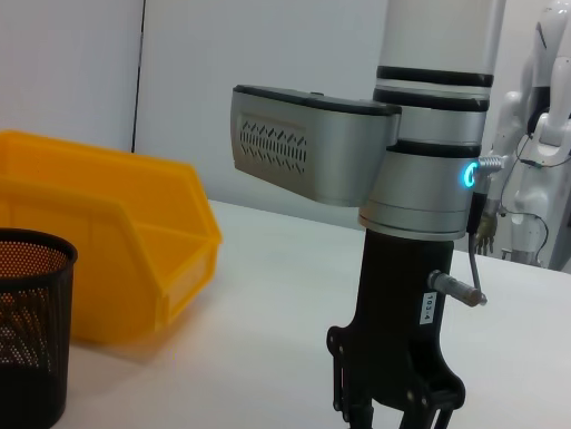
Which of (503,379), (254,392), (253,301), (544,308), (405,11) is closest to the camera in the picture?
(405,11)

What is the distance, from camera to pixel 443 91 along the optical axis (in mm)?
313

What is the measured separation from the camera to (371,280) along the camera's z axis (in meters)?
0.347

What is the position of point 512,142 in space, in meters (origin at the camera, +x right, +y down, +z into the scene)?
(0.749, -0.239, 2.303)

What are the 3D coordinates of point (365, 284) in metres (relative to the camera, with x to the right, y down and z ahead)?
(0.041, 0.036, 0.352)

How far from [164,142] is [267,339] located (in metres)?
0.476

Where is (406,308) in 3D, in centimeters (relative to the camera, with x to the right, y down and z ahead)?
(6.0, 4.7, 34.1)

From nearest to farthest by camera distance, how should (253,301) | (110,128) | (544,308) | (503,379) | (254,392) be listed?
(254,392) < (503,379) < (253,301) < (544,308) < (110,128)

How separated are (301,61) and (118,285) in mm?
495

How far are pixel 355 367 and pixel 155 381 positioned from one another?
0.558 ft

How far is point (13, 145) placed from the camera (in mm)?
604

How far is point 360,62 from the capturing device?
2.851ft

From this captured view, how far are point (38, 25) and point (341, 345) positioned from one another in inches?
18.40

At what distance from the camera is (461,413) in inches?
19.53

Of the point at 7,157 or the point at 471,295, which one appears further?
the point at 7,157

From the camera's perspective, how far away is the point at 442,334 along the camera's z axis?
2.036ft

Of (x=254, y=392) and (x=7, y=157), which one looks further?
(x=7, y=157)

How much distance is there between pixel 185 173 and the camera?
58.3cm

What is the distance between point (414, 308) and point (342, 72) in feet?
1.913

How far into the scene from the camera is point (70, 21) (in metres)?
0.718

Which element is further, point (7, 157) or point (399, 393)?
point (7, 157)

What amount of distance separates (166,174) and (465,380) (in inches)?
11.80

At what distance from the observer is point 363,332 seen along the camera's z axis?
358 mm
